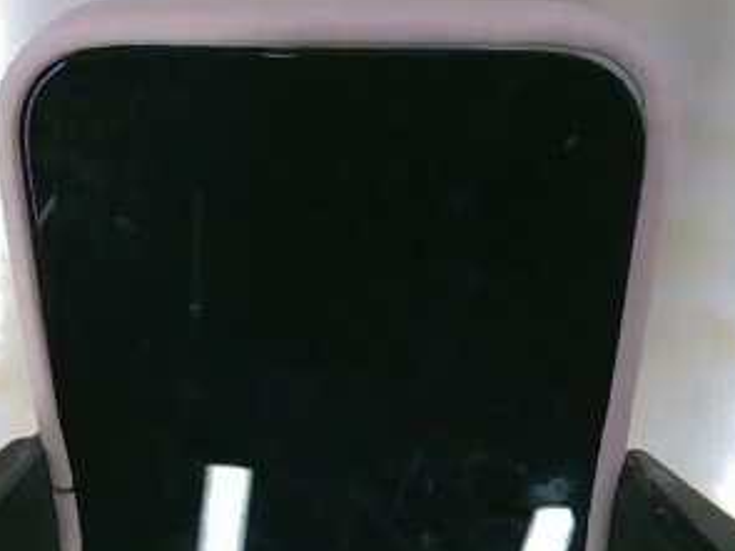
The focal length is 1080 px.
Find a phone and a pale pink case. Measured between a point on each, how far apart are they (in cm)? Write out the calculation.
Phone: pixel (330, 367), depth ≈ 12.8 cm
Pale pink case: pixel (325, 18), depth ≈ 11.1 cm
Difference in the image plane ≈ 3.6 cm
Depth difference = 12.8 - 11.1 = 1.7 cm
Total distance = √(difference in the image plane² + depth difference²) = √(3.6² + 1.7²) = 4.0 cm
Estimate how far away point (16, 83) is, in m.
0.115
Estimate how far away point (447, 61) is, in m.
0.110
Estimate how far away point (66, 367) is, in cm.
13.0
